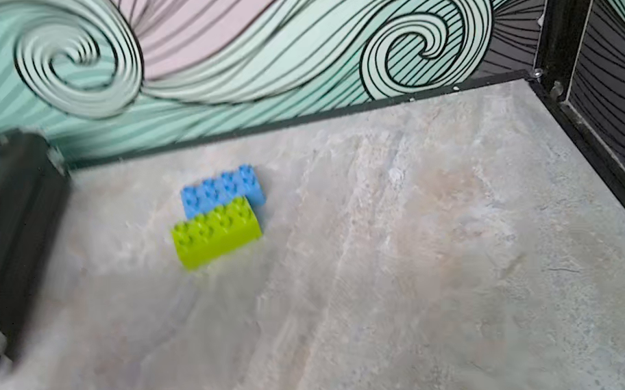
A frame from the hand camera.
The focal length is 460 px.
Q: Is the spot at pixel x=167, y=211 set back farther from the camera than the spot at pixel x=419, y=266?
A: Yes
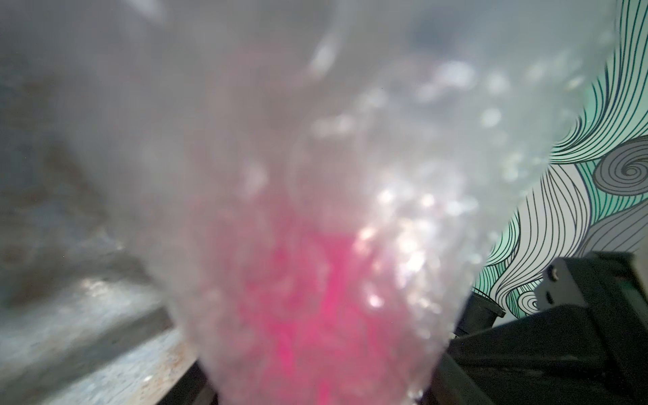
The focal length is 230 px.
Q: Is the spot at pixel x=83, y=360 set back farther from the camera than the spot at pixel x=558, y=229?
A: No
